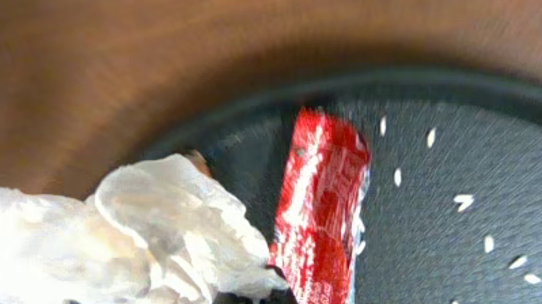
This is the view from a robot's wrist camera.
> The surface at (231, 117) from the surface at (431, 261), distance? In cm, please. Roughly is fine. Don't use digits.
eleven centimetres
> Say the depth of the surface at (231, 117). In cm, please. Roughly is fine. Don't use digits.
nineteen centimetres
> How far does the surface at (448, 289) lie from the point of view of this shot? In cm, please. Roughly is fine. Don't use digits.
twenty centimetres
